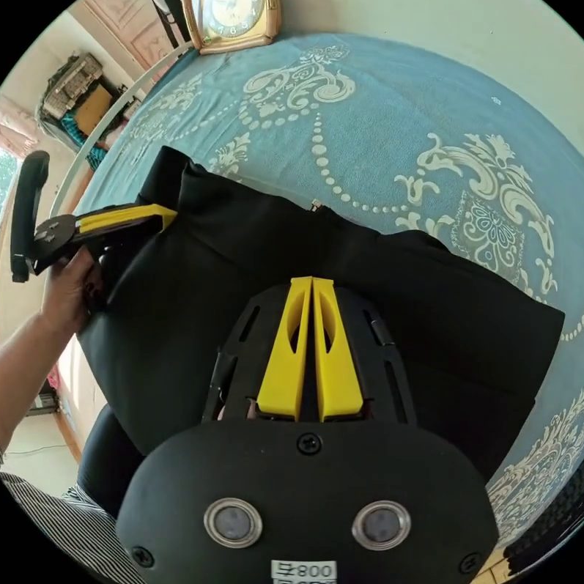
Operator: Depth of the spot at pixel 315,160 from the viewer? (Unit: cm)
Robot: 25.6 cm
Operator: Depth of the spot at pixel 396,143 from the viewer? (Unit: cm)
Robot: 22.5 cm
Operator: Depth of the spot at pixel 275,169 from the viewer? (Unit: cm)
Robot: 27.1 cm
Operator: Depth of the spot at pixel 350,143 from the viewer? (Unit: cm)
Robot: 24.4 cm
Operator: Depth of the spot at pixel 438,233 from the viewer? (Unit: cm)
Robot: 20.2 cm
Operator: Depth of the spot at pixel 467,207 from the viewer? (Unit: cm)
Robot: 19.2 cm
Operator: What's the depth of the spot at pixel 307,132 in this frame? (Unit: cm)
Robot: 26.6 cm
